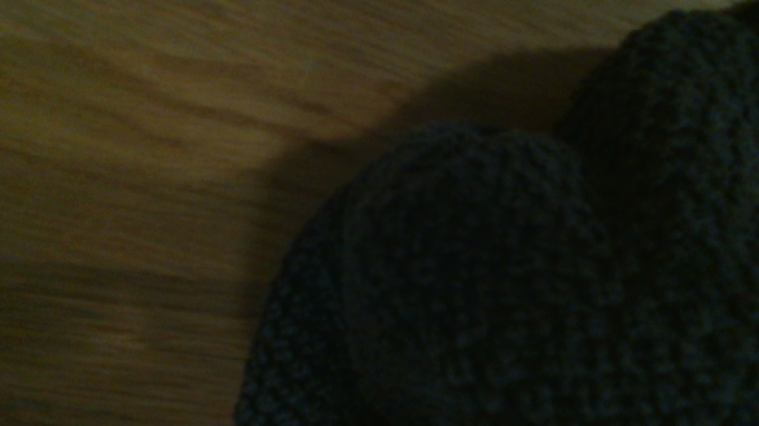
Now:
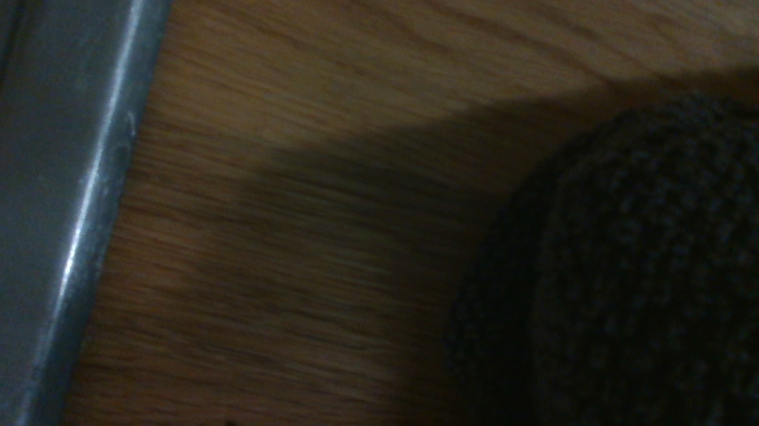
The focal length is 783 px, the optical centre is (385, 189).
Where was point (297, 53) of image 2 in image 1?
[30, 167]
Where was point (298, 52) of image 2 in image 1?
[31, 165]
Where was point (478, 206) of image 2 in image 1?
[217, 296]
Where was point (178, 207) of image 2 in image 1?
out of view
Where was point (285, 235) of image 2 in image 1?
[25, 347]
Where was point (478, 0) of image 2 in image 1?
[206, 91]
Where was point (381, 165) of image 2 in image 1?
[117, 266]
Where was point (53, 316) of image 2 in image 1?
out of view
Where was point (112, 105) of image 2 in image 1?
out of view
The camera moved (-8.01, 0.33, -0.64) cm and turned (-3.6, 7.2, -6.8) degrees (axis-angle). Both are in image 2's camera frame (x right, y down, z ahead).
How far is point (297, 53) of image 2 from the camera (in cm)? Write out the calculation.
Same point in image 1: (30, 167)
Lens distortion: small
With the camera's turn undone = (30, 167) rotated by (3.6, -7.2, 6.8) degrees = (-90, 63)
Shift in x = -90 - 297 = -387 px
Pixels from centre = -90 - 385 = -475 px
Depth = (focal length * move right - pixels from centre * move ahead) / shift = (783 * (-8.01) - (-475) * (-0.64)) / (-387) = (-6271.83 - 304) / (-387) = -6575.83 / (-387) = 17.0 cm
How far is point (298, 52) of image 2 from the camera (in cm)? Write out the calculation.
Same point in image 1: (31, 165)
Lens distortion: small
With the camera's turn undone = (31, 165) rotated by (3.6, -7.2, 6.8) degrees = (-89, 61)
Shift in x = -89 - 298 = -387 px
Pixels from centre = -89 - 385 = -474 px
Depth = (focal length * move right - pixels from centre * move ahead) / shift = (783 * (-8.01) - (-474) * (-0.64)) / (-387) = (-6271.83 - 303.36) / (-387) = -6575.19 / (-387) = 17.0 cm
